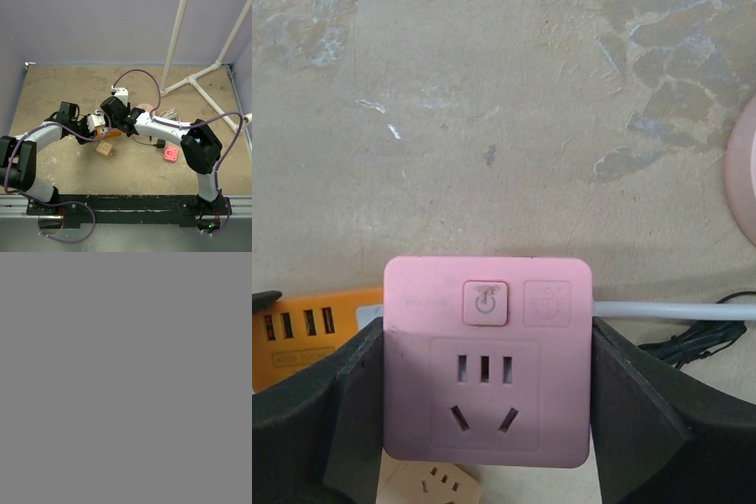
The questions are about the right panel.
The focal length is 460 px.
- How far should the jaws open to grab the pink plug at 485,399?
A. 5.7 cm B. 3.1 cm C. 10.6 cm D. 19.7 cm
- A
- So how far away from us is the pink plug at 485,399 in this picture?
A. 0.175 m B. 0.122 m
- B
